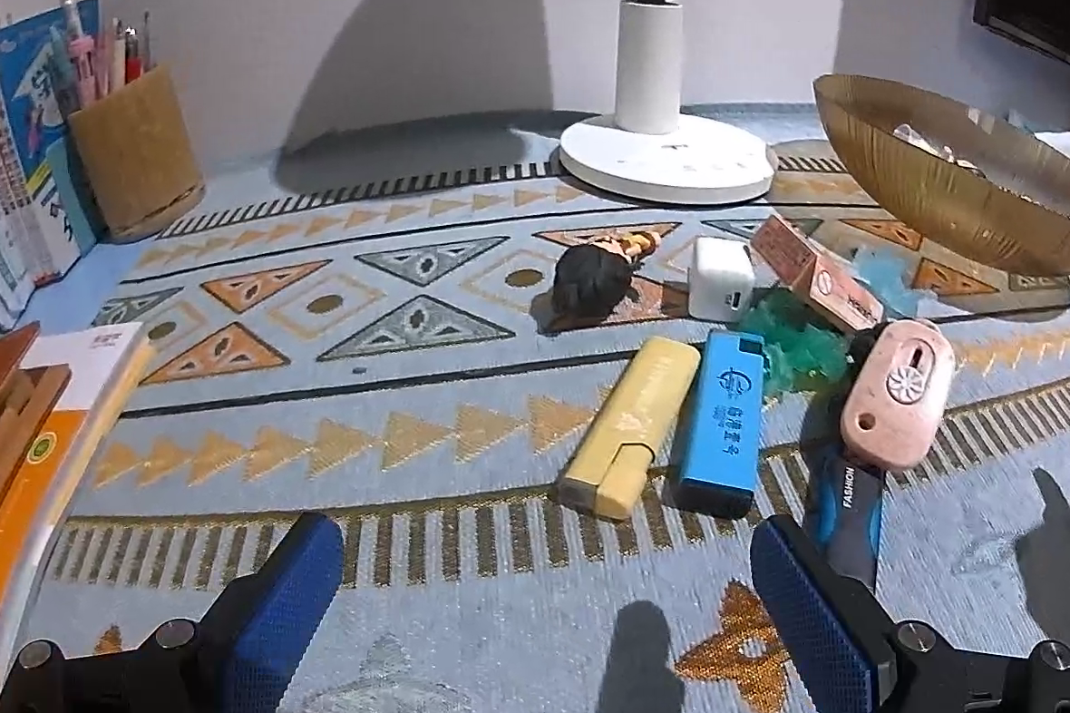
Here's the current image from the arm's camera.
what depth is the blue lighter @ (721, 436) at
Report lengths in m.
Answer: 0.173 metres
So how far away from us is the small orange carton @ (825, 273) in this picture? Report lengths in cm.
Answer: 19.5 centimetres
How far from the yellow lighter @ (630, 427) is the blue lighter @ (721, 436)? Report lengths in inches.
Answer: 1.2 inches
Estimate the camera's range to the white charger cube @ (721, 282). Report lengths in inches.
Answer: 8.8 inches
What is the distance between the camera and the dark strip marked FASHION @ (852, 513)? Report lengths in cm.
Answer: 14.7 centimetres
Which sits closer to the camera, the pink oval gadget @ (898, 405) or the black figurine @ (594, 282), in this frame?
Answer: the pink oval gadget
